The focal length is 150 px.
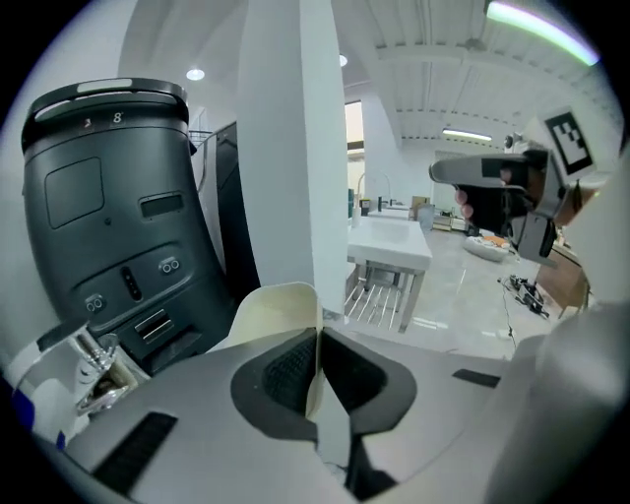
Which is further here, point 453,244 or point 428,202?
point 428,202

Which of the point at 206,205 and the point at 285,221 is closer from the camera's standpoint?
the point at 285,221

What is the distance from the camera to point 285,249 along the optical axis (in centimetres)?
36.0

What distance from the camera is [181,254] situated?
0.33m

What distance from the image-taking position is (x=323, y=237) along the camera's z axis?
34.0 centimetres

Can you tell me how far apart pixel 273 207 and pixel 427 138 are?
5319 millimetres

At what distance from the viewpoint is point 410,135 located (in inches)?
122.24

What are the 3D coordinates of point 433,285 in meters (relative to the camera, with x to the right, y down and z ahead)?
(1.251, 0.354, 1.331)

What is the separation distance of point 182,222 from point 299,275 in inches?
14.39

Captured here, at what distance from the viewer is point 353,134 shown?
4.00 metres

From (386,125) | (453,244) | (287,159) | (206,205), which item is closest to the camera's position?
(287,159)

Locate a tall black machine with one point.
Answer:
(108, 218)

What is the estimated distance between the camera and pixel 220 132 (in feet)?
1.61

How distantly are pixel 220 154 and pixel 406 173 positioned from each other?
16.330ft

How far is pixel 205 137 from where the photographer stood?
534 mm

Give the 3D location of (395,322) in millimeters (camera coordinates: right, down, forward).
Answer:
(621, 550, 1033)

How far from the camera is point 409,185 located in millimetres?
3900

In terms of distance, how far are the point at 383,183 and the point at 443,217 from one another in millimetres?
2190
